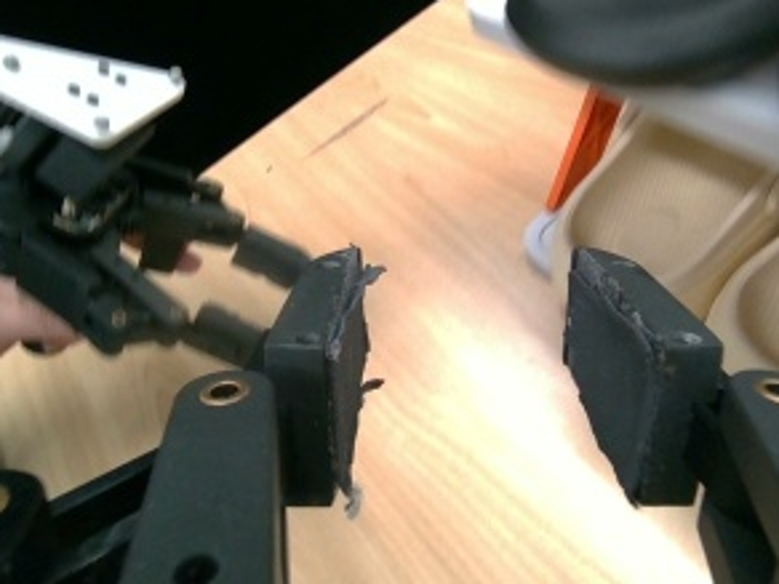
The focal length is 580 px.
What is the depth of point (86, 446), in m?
0.37
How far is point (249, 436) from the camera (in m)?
0.06
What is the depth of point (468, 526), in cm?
27.5
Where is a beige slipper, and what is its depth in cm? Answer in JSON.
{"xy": [673, 204], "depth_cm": 30.0}
